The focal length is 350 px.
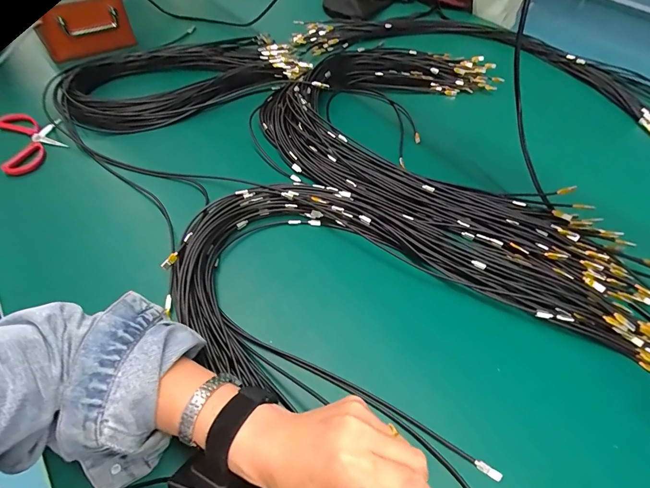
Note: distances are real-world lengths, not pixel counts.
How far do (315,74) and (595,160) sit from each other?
1.696ft

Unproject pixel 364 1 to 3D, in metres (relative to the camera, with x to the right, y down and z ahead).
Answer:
(0.112, -0.696, 1.000)

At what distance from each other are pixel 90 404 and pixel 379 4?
1166mm

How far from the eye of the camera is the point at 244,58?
794 millimetres

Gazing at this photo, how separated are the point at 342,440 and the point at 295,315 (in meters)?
0.217

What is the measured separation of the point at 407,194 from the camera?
50.3 cm

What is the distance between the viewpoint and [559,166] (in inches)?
22.26

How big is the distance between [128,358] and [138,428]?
5.3 centimetres

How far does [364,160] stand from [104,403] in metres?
0.431

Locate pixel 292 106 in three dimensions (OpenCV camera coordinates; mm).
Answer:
(-57, -243, 615)

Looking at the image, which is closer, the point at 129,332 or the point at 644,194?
the point at 129,332

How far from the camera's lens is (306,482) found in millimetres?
209

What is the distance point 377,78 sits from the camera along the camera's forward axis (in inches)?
29.13

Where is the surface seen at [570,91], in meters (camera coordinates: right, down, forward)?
(0.515, -0.319, 0.731)

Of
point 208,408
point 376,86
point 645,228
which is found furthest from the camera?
point 376,86

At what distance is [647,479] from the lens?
12.72 inches

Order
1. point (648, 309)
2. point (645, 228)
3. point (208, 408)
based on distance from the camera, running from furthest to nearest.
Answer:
point (645, 228)
point (648, 309)
point (208, 408)

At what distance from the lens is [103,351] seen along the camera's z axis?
0.915 ft

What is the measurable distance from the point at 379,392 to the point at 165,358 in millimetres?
213

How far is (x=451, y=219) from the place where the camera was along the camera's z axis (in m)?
0.491

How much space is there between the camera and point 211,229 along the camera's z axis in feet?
1.497

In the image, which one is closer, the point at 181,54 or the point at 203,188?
the point at 203,188

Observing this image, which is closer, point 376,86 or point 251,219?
point 251,219
